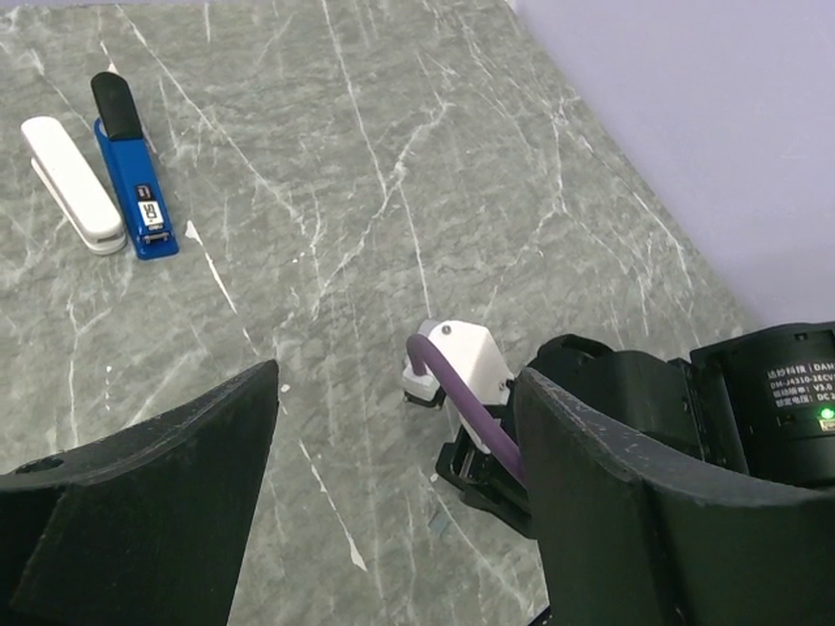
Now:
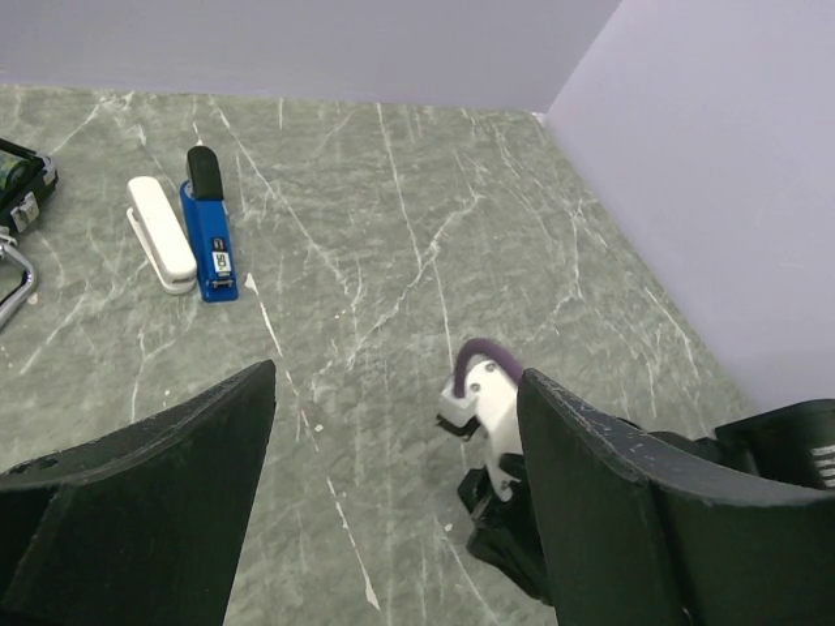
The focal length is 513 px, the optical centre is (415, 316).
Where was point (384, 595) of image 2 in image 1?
[370, 555]
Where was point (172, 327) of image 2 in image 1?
[106, 294]
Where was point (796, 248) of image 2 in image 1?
[801, 137]
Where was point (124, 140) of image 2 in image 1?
[17, 70]
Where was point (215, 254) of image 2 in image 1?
[142, 205]
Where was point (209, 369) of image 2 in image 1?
[154, 337]
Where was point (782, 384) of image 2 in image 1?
[779, 287]
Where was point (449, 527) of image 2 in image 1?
[435, 477]
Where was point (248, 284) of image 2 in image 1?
[189, 234]
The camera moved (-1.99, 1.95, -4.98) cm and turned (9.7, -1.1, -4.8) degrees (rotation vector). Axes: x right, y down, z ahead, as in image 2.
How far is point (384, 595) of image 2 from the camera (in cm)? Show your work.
In image 1: (370, 555)
Lens distortion: small
With the camera's turn undone = (370, 555) rotated by (-9.7, 1.1, 4.8) degrees = (350, 665)
Parallax in y = 665 - 595 = 70 px
Pixels from centre = 665 - 316 = 349 px
Depth = (focal length * move down - pixels from centre * move ahead) / parallax = (513 * 1.95 - 349 * (-4.98)) / 70 = (1000.35 - (-1738.02)) / 70 = 2738.37 / 70 = 39.1 cm
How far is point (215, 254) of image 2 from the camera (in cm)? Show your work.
In image 1: (142, 205)
Lens distortion: small
With the camera's turn undone = (142, 205) rotated by (-9.7, 1.1, 4.8) degrees = (167, 273)
Parallax in x = 167 - 215 = -48 px
Pixels from centre = 167 - 415 = -248 px
Depth = (focal length * move right - pixels from centre * move ahead) / parallax = (513 * (-1.99) - (-248) * (-4.98)) / (-48) = (-1020.87 - 1235.04) / (-48) = -2255.91 / (-48) = 47.0 cm
